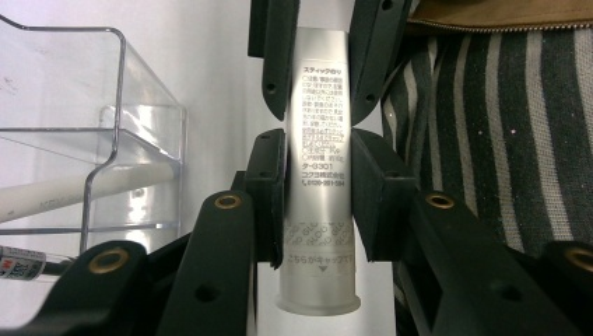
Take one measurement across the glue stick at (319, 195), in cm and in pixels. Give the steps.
Real size ≈ 8.3 cm
Opposite edges: (319, 30), (319, 315)
Apparent size = 315 - 30 = 285 px
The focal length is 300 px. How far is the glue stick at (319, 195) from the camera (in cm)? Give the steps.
Depth = focal length * real size / apparent size = 300 * 8.3 / 285 = 8.7 cm
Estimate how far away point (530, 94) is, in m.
0.186
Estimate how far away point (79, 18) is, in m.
0.222
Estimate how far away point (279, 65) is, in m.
0.093
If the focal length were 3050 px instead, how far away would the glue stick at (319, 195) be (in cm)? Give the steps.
Depth = focal length * real size / apparent size = 3050 * 8.3 / 285 = 88.8 cm
